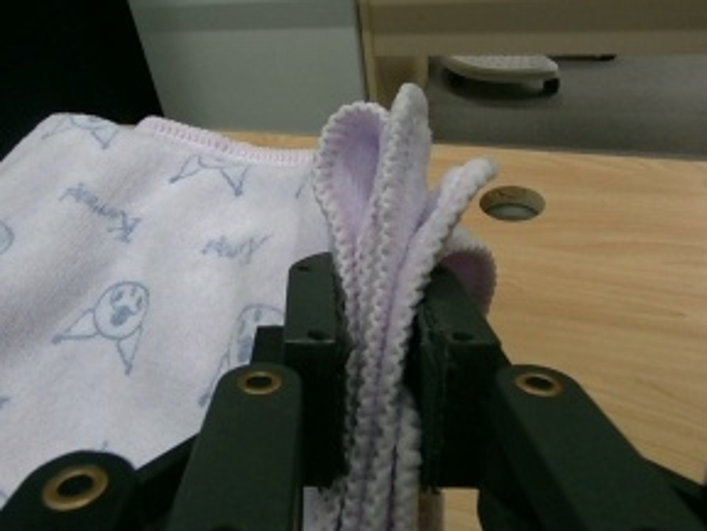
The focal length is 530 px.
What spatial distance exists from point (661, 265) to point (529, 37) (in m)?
1.142

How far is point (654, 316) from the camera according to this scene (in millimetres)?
329

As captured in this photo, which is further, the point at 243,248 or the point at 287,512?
the point at 243,248

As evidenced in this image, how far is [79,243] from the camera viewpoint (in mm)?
148

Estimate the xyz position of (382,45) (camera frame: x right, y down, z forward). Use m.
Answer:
(0.078, -0.597, 1.443)

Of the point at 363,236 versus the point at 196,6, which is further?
the point at 196,6

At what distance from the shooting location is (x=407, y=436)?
0.082 metres

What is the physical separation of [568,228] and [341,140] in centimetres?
33.4

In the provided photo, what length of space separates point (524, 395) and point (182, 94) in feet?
5.902

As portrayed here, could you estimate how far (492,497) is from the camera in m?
0.075

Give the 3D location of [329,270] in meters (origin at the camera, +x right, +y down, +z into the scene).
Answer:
(-0.005, 0.001, 0.096)

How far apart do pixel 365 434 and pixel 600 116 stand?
1.837 m

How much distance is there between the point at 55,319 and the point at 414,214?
9.7 cm

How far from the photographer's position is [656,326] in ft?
1.059

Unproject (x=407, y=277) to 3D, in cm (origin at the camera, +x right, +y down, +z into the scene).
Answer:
(0.9, 0.2, 9.1)

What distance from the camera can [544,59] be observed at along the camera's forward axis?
1800mm

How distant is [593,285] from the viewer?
1.163ft

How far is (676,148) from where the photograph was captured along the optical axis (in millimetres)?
1510

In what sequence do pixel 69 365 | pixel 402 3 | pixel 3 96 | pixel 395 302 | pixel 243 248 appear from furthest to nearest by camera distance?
pixel 402 3, pixel 3 96, pixel 243 248, pixel 69 365, pixel 395 302

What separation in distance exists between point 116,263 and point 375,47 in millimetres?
1437

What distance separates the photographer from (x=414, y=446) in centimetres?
8.2

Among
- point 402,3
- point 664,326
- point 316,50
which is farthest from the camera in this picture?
point 316,50
